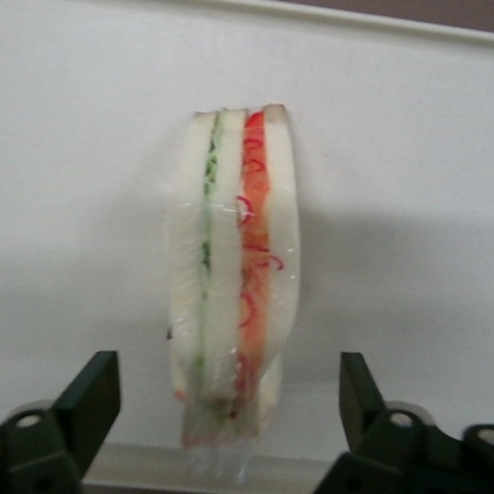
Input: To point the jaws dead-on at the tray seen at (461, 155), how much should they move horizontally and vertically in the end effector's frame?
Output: 115 mm to the right, then 73 mm up
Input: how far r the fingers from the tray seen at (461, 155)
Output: 161 mm
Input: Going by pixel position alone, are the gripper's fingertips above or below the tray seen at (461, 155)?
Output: below
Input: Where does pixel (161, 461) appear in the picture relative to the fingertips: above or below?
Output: below
